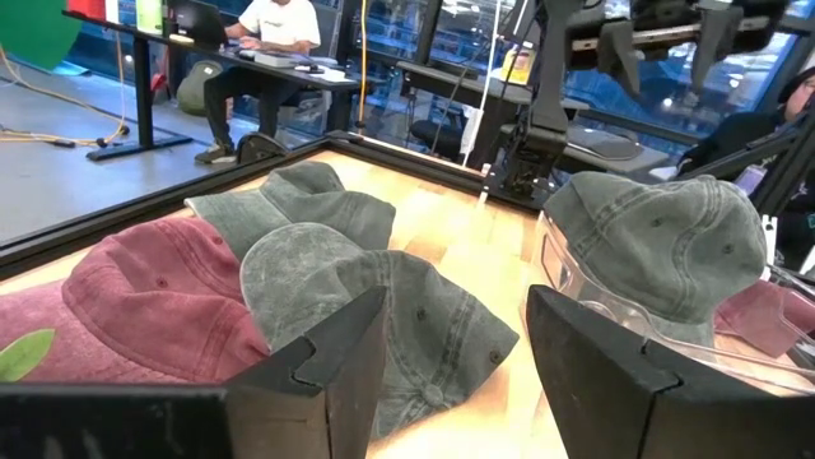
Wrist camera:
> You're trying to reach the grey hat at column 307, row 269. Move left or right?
Left
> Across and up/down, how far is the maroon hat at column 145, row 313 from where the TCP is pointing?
16.7 cm left, 7.1 cm down
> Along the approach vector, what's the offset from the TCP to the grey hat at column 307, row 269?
15.9 cm
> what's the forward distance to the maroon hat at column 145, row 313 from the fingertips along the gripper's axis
11.4 cm
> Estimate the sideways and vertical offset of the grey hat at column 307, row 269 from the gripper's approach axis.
8.1 cm left, 6.4 cm down
